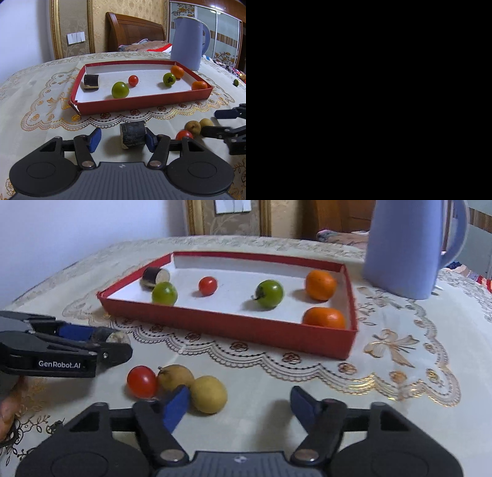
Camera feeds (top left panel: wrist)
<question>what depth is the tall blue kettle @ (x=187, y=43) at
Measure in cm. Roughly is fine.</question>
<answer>Roughly 37 cm</answer>
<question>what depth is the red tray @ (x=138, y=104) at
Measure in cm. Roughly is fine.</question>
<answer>Roughly 20 cm</answer>
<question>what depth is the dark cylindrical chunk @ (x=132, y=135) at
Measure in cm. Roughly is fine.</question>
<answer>Roughly 13 cm</answer>
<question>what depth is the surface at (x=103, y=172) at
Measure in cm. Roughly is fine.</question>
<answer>Roughly 5 cm</answer>
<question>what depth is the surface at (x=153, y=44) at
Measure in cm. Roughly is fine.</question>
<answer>Roughly 140 cm</answer>
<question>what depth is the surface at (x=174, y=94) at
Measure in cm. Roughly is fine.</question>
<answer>Roughly 20 cm</answer>
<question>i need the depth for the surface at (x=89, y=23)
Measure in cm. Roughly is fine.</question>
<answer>Roughly 84 cm</answer>
